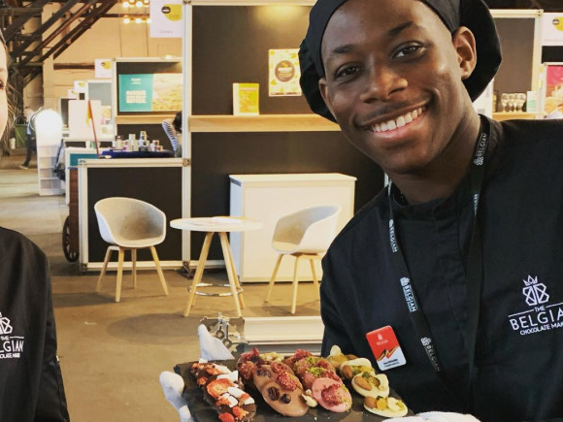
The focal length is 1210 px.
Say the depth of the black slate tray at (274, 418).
4.3 ft.
